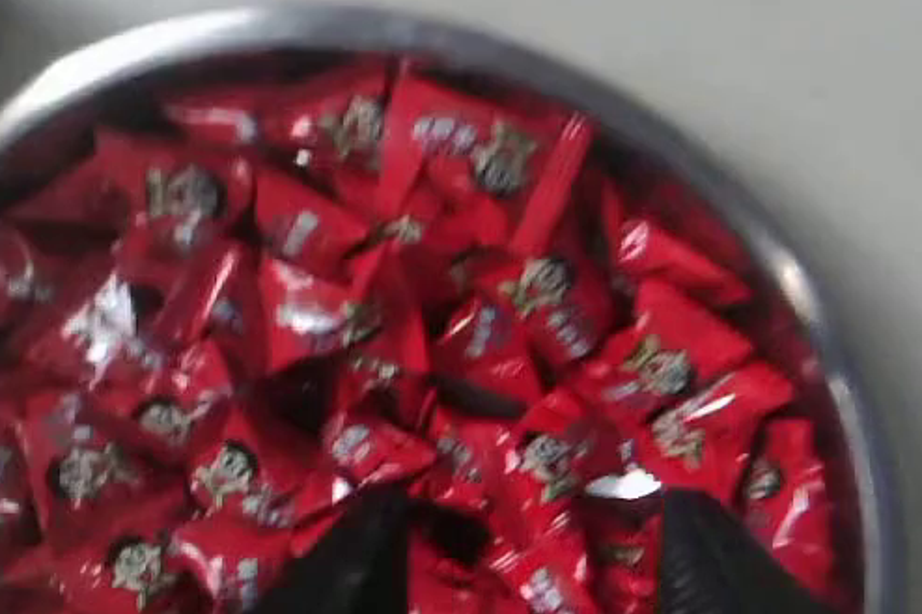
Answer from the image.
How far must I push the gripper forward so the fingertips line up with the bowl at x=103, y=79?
Approximately 9.1 centimeters.

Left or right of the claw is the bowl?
Left.

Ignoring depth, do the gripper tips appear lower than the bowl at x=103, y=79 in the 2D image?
Yes.

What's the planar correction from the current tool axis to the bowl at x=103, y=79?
Left 8.6 centimeters, then up 5.0 centimeters.

